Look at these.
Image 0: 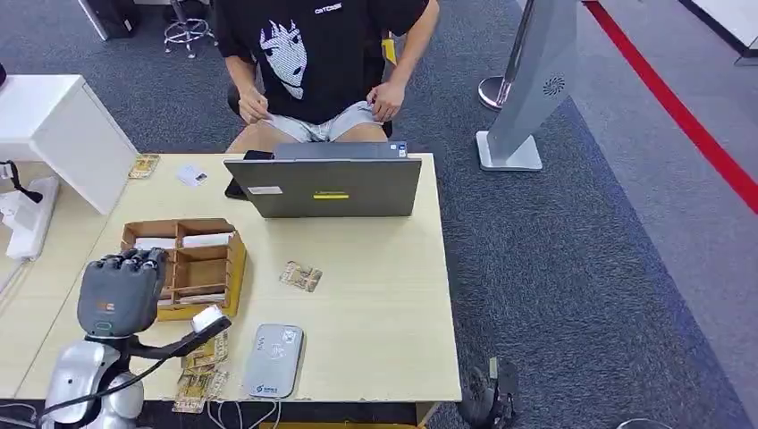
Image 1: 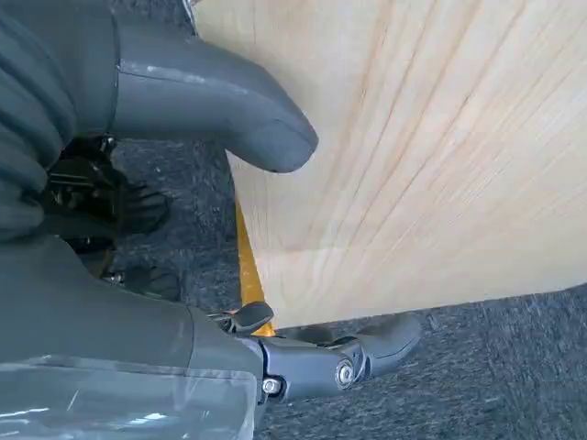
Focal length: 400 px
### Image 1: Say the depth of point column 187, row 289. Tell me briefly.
The camera is separated from point column 187, row 289 by 0.683m.

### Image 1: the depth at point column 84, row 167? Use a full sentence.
The picture puts point column 84, row 167 at a depth of 0.341m.

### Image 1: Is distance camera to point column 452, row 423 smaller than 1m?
Yep

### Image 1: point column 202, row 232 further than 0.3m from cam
Yep

